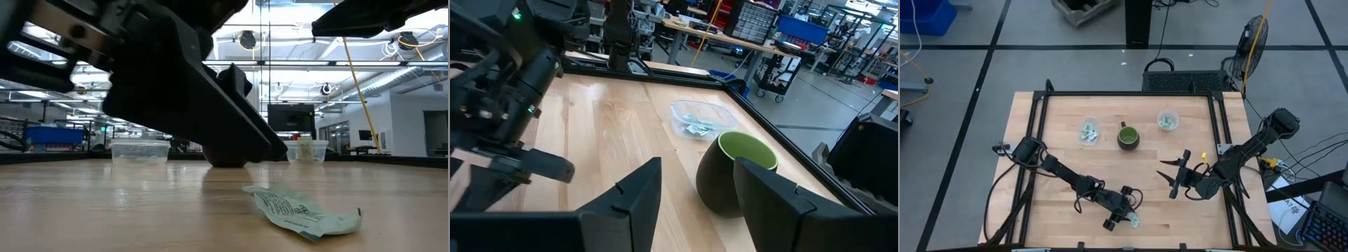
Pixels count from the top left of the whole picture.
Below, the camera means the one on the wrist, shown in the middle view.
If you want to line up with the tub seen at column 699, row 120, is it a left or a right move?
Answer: Right.
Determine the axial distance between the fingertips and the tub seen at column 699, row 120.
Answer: Around 40.1 cm.
